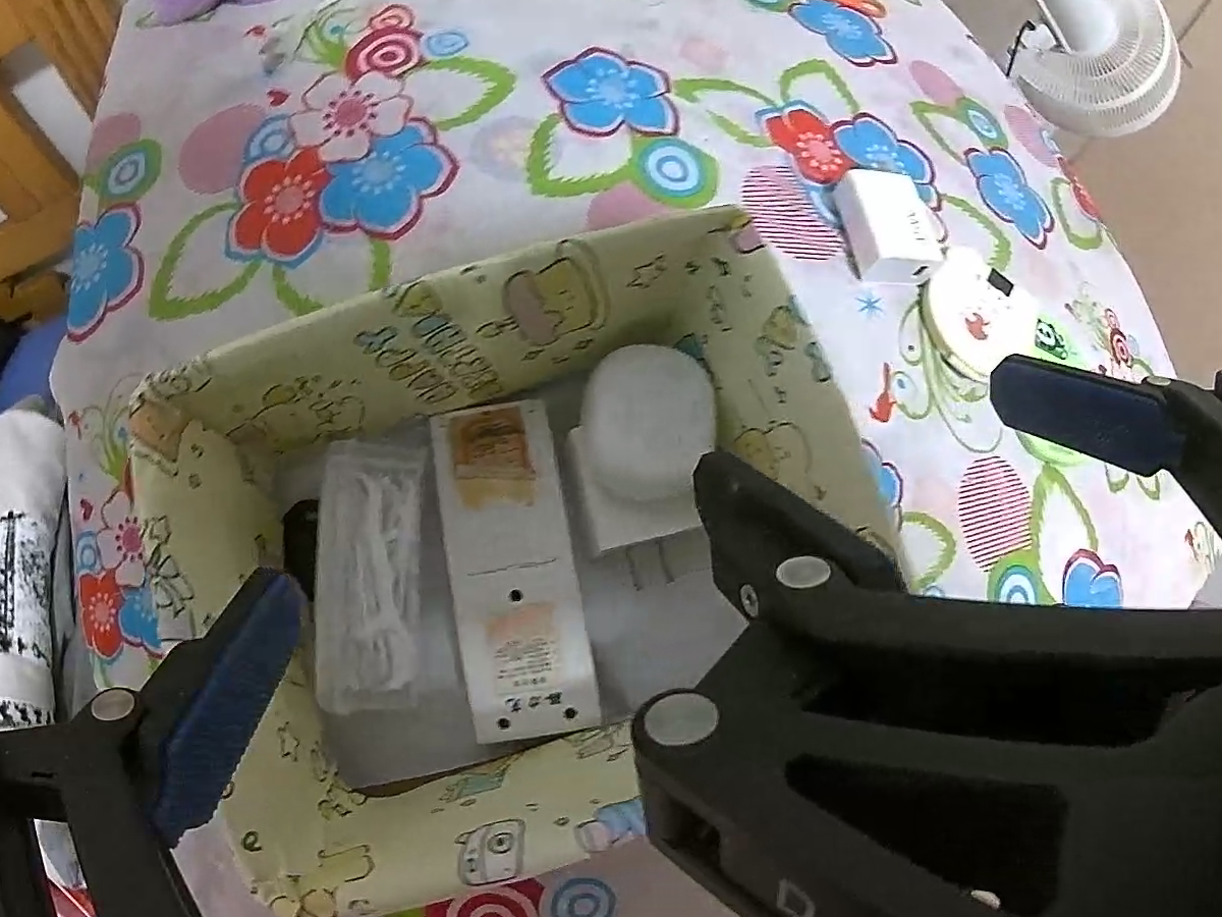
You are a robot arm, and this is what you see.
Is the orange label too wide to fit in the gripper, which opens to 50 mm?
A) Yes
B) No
B
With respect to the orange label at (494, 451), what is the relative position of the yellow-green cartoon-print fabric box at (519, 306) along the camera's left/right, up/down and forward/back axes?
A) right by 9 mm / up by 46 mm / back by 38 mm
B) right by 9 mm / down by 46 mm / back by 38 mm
A
